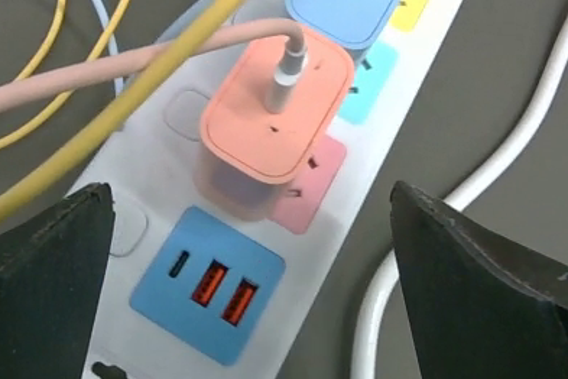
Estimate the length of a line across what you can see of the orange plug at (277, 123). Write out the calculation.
Actual span ≈ 2.6 cm
Opposite edges: (221, 88), (312, 146)
Span in pixels = √((312 − 221)² + (146 − 88)²) = 108 px
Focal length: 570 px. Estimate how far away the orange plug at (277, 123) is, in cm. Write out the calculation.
Distance from the camera = focal length × actual span ÷ span in pixels = 570 × 2.6 ÷ 108 = 13.7 cm
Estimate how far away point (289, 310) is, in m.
0.16
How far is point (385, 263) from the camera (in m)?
0.19
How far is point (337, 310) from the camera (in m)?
0.19
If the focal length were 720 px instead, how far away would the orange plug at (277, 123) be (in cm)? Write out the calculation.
Distance from the camera = focal length × actual span ÷ span in pixels = 720 × 2.6 ÷ 108 = 17.3 cm
